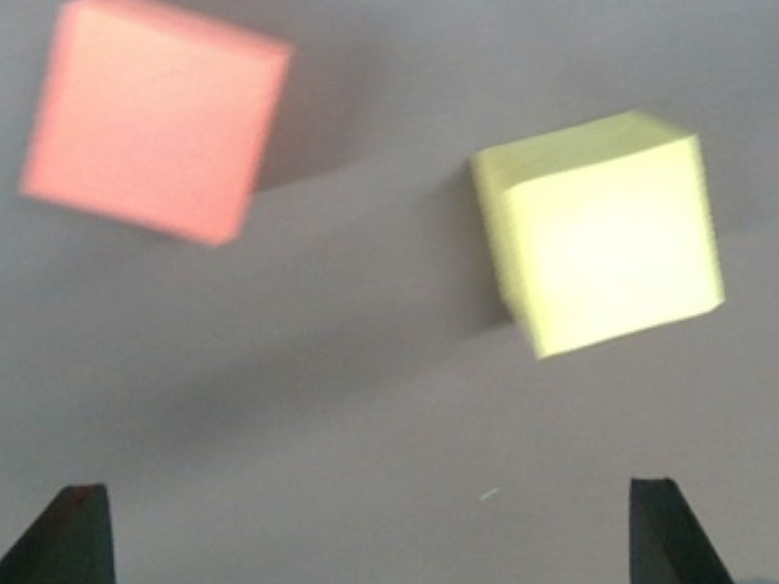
[INFO] the cube at (598,219) relative offset (hand frame): 2.6 in to the right; 1.2 in up; 5.0 in forward
[INFO] the orange block at (160,94) alignment move from the gripper's centerline: 2.7 in to the left; 2.8 in up
[INFO] gripper advance to level with the orange block at (160,94): 4.4 in
